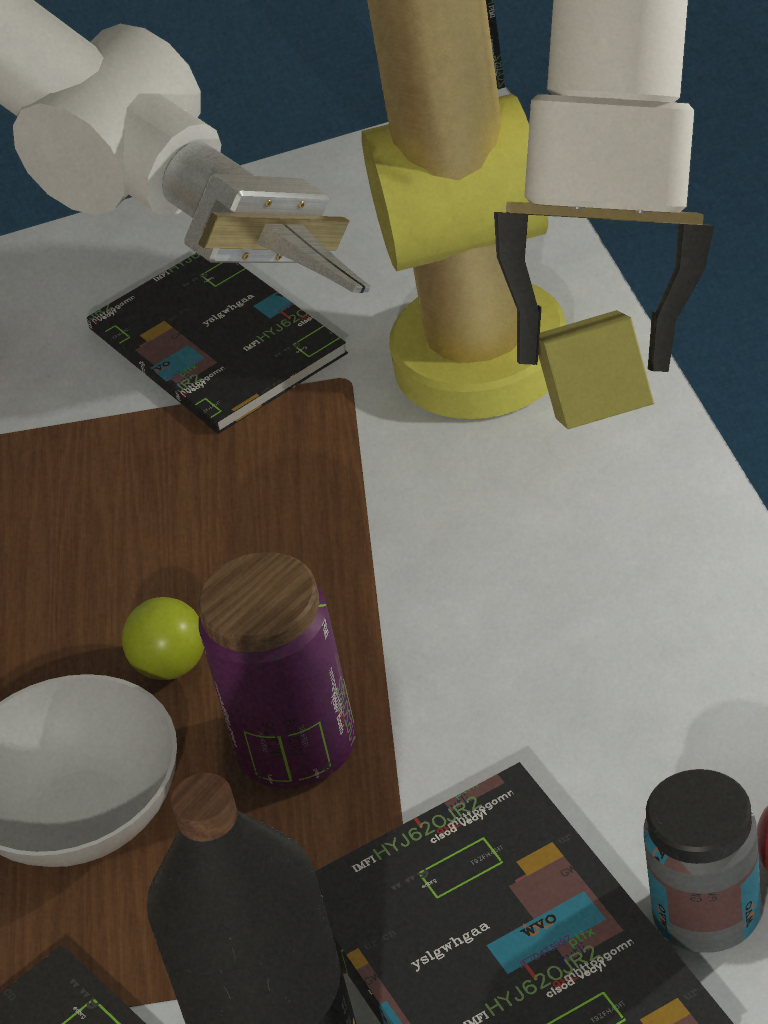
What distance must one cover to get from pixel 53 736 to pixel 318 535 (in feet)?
0.828

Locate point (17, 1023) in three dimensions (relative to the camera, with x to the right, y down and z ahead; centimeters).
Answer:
(-22.0, 30.8, 144.7)

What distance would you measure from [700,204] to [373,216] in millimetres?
1420

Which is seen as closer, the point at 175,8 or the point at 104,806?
the point at 104,806

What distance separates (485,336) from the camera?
177.8 cm

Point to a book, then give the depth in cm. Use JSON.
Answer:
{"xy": [216, 338], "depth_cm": 189.5}

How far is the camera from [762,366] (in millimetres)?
3079

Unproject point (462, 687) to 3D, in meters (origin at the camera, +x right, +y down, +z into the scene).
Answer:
(0.053, 0.118, 1.614)

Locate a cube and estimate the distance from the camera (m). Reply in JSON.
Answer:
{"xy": [594, 369], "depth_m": 1.286}

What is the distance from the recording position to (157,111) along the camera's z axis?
4.878ft

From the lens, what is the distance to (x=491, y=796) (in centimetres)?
151.0

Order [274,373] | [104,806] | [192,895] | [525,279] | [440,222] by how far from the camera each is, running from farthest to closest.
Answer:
[274,373] > [440,222] > [104,806] > [525,279] > [192,895]

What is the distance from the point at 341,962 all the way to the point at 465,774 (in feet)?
0.535

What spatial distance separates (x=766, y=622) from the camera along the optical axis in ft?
5.302

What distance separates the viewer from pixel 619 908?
4.710 feet

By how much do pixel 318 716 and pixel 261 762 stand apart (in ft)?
0.178

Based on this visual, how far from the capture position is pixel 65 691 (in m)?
1.607

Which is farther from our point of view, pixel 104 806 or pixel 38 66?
pixel 104 806

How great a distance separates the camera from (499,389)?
1778mm
